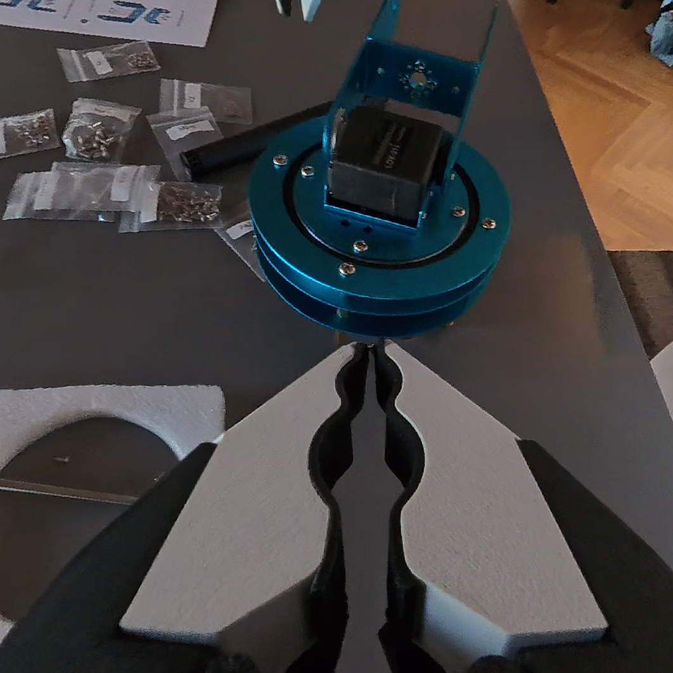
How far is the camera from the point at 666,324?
1.644 meters

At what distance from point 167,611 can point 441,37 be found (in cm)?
50.3

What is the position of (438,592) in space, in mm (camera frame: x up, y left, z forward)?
(-35, -14, 64)

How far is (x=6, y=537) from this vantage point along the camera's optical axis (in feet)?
0.730

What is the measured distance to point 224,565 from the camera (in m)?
0.071

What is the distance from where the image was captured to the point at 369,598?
0.211 metres

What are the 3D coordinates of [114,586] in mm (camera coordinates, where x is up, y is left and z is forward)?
(-35, 30, 69)

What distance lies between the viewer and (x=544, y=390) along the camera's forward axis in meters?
0.272

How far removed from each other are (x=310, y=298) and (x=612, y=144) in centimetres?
239.5

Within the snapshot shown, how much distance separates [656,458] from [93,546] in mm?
271

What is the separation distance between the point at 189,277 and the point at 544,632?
27.9 cm

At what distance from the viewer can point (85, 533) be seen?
224 mm

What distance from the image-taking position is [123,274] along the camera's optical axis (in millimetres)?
306

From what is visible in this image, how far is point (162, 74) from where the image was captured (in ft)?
1.357

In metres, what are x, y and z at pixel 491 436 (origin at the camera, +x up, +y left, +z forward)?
(-0.020, -0.030, 0.093)

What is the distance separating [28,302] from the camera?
0.293 meters
